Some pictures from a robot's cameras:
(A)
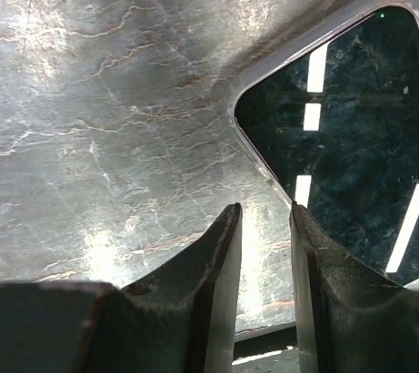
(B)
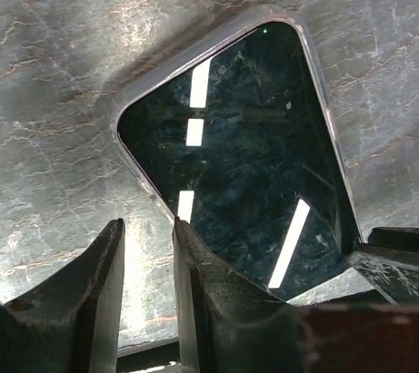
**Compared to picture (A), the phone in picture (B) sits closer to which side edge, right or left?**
left

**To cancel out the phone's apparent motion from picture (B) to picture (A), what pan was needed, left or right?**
right

